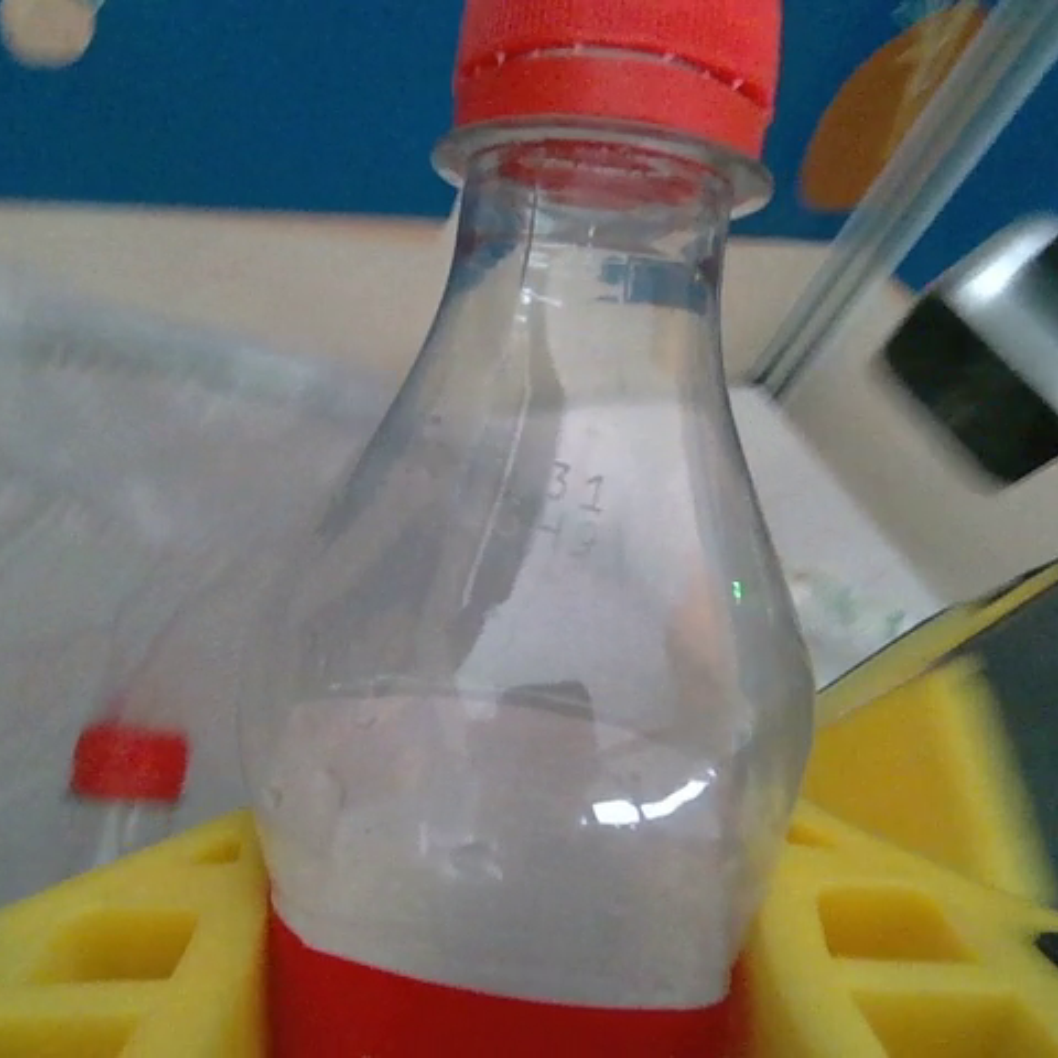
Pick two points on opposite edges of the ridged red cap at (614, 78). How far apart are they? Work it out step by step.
Actual size ~ 2.9 cm
Edges: (455, 78), (776, 78)
Size in pixels = 776 - 455 = 321 px
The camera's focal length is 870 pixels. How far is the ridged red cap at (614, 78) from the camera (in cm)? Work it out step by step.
Distance = focal length * actual size / size in pixels = 870 * 2.9 / 321 = 7.9 cm
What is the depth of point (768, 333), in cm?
80.0
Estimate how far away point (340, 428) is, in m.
0.579
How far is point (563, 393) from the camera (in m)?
0.073
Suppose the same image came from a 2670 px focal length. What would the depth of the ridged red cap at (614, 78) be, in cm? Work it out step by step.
Distance = focal length * actual size / size in pixels = 2670 * 2.9 / 321 = 24.1 cm
